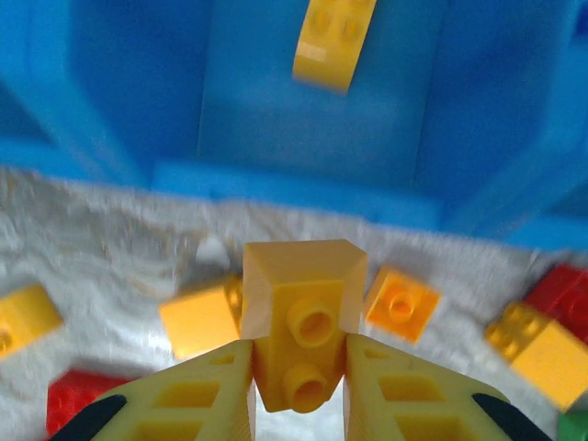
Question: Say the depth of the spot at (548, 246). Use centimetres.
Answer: Around 15.1 cm

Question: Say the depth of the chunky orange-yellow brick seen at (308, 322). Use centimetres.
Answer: Around 8.2 cm

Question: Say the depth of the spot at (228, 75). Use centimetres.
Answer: Around 20.2 cm

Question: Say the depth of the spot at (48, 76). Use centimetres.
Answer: Around 10.0 cm

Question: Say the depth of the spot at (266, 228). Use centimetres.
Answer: Around 21.5 cm

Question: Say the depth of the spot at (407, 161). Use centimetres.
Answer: Around 20.3 cm

